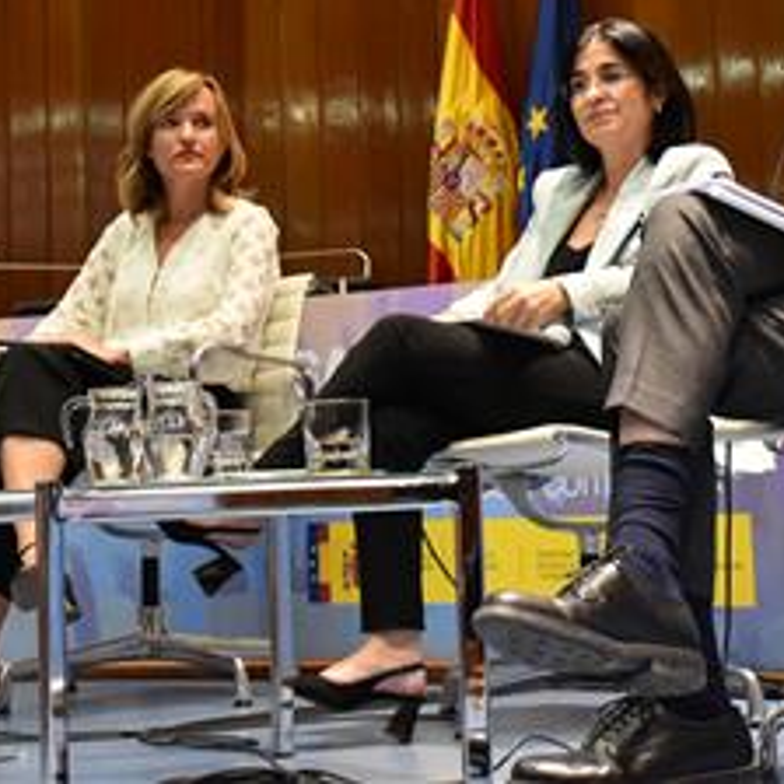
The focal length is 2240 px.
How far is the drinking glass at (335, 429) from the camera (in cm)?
279.9
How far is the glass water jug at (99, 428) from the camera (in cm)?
285.2
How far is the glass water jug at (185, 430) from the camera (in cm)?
283.6
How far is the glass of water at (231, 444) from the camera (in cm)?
298.0
